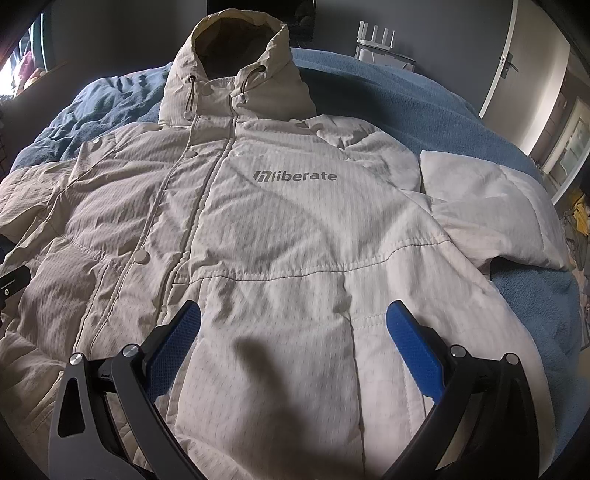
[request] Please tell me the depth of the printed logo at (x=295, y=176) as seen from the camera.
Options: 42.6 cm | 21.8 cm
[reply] 21.8 cm
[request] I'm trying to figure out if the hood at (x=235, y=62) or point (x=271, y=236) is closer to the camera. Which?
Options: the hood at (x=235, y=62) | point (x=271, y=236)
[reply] point (x=271, y=236)
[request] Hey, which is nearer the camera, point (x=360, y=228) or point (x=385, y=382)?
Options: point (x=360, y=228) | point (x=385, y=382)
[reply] point (x=385, y=382)
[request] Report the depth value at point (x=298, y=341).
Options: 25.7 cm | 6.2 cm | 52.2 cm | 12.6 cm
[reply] 12.6 cm
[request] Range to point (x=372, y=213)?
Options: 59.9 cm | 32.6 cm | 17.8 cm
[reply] 17.8 cm
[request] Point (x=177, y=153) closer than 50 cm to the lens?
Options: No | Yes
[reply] Yes
